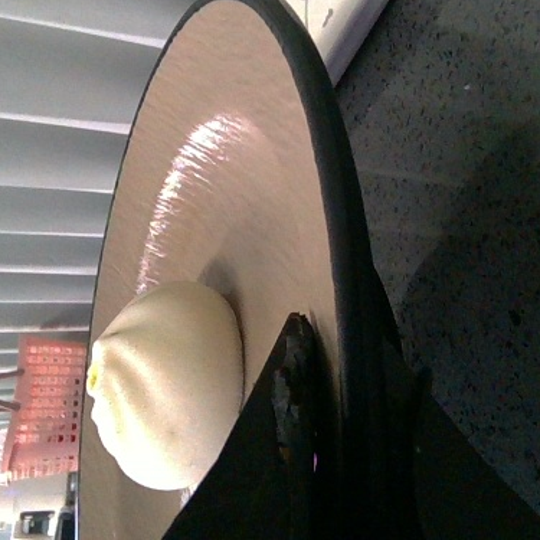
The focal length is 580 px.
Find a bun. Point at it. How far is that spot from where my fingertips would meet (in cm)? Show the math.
Where the fingertips would meet: pixel (310, 330), depth: about 10.0 cm
Bun: pixel (172, 382), depth: about 15.1 cm
Ahead = object depth - fingertip depth = 15.1 - 10.0 = 5.1 cm
Right of the fingertips: about -3.2 cm
Down from the fingertips: about 2.5 cm
Distance = sqrt(ahead^2 + right^2 + down^2) = sqrt(5.1^2 + (-3.2)^2 + 2.5^2) = 6.5 cm
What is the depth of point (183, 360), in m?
0.154
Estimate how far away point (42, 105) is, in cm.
68.3
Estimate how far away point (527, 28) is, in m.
0.148
